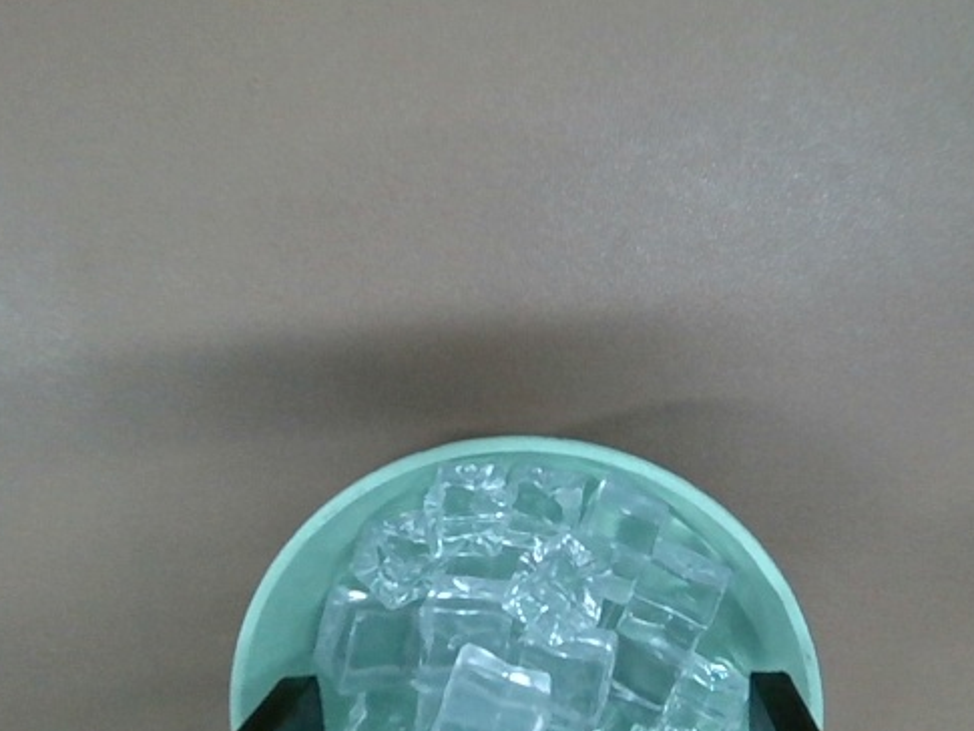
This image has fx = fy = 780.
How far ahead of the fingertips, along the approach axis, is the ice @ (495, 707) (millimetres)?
About 39 mm
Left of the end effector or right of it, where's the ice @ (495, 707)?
Left
